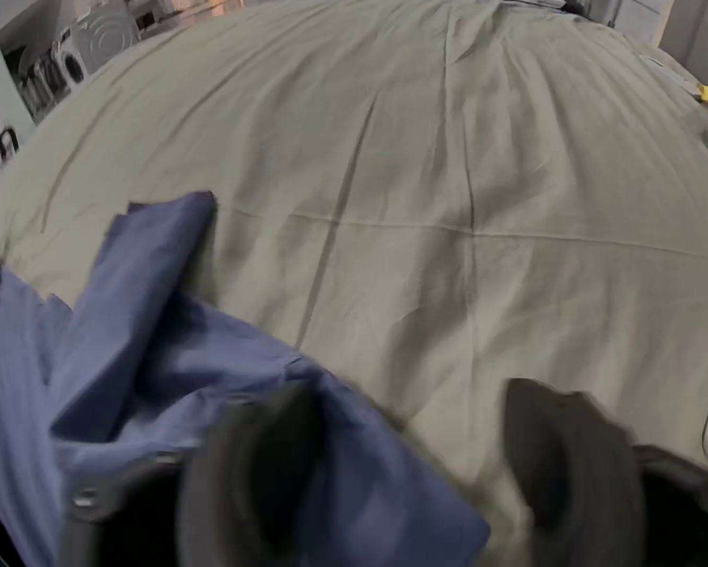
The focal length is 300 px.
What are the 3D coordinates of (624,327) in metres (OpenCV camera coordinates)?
(0.128, 0.025, 0.104)

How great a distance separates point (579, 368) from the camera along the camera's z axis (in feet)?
0.34

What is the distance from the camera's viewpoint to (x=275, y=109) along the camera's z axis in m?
0.22

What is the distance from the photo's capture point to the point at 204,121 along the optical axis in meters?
0.23

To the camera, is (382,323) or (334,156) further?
(334,156)

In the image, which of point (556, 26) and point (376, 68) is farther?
point (556, 26)

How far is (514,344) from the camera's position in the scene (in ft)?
0.37

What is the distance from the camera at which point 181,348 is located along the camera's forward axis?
13.2 cm

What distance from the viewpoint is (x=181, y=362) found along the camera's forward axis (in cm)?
12.7

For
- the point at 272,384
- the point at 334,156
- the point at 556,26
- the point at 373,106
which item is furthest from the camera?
the point at 556,26

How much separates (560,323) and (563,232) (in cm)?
5.4

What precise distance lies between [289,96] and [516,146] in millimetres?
193

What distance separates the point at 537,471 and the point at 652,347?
99 millimetres

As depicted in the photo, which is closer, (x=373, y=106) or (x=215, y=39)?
(x=373, y=106)

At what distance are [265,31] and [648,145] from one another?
0.55 metres

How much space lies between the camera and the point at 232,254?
0.506 ft

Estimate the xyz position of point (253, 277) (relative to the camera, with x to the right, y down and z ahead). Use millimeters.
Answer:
(-50, -2, 146)

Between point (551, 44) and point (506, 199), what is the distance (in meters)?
0.36

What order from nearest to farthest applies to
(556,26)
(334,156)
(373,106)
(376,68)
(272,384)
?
(272,384), (334,156), (373,106), (376,68), (556,26)

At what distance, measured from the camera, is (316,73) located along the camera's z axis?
0.25 meters

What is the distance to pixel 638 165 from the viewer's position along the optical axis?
14.7cm

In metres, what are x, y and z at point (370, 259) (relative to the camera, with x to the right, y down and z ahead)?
(0.008, -0.011, 0.141)

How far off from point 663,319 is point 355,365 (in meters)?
0.16
